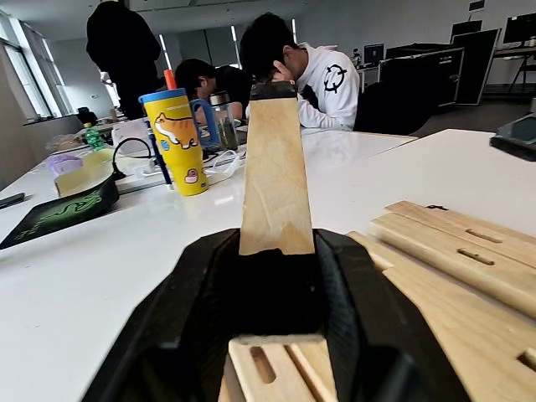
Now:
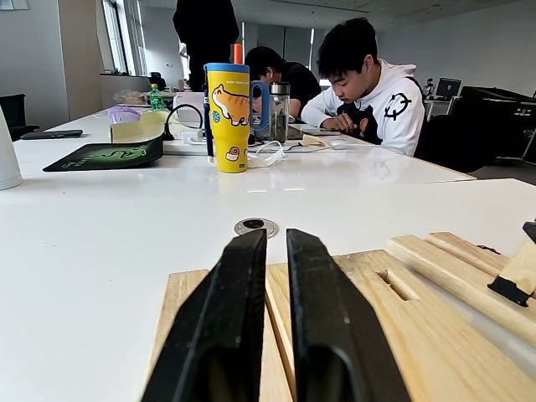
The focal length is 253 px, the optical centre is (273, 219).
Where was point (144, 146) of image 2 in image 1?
[96, 192]
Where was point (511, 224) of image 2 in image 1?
[456, 173]
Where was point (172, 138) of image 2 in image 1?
[124, 175]
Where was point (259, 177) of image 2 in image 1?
[223, 191]
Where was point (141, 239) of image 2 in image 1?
[126, 289]
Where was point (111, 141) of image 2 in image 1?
[59, 195]
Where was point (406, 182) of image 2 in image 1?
[358, 158]
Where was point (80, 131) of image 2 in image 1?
[22, 195]
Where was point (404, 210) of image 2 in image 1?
[363, 186]
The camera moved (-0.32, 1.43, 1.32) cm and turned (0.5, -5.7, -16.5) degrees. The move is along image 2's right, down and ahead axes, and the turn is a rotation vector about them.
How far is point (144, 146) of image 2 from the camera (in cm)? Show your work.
Same point in image 1: (96, 192)
Lens distortion: small
Corrected for the turn = (96, 192) rotated by (-0.5, 5.7, 16.5) degrees = (144, 153)
Parallax in y = 153 − 146 = 7 px, too small to triangulate
Depth by eye ≈ 68.4 cm
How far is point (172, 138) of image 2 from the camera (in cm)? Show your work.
Same point in image 1: (124, 175)
Lens distortion: small
Corrected for the turn = (124, 175) rotated by (-0.5, 5.7, 16.5) degrees = (173, 144)
Parallax in y = 144 − 138 = 6 px, too small to triangulate
Depth by eye ≈ 70.7 cm
